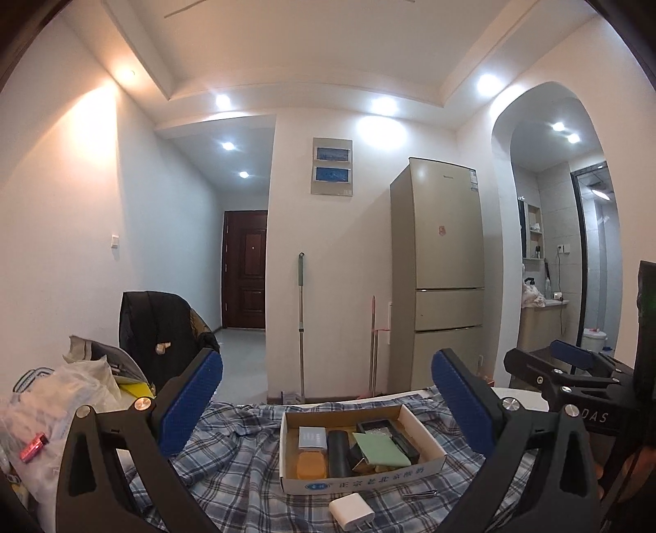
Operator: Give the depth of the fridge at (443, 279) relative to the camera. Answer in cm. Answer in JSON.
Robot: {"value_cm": 140.3}
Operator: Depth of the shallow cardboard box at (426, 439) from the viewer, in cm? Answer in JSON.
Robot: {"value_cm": 33.4}
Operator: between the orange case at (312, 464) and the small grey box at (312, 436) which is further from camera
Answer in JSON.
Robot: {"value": "small grey box"}
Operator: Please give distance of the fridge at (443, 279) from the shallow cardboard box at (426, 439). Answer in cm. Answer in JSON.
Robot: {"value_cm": 122.1}
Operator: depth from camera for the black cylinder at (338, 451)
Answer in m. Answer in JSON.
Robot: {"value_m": 0.338}
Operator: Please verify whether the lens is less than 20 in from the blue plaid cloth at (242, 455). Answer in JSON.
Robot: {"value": true}
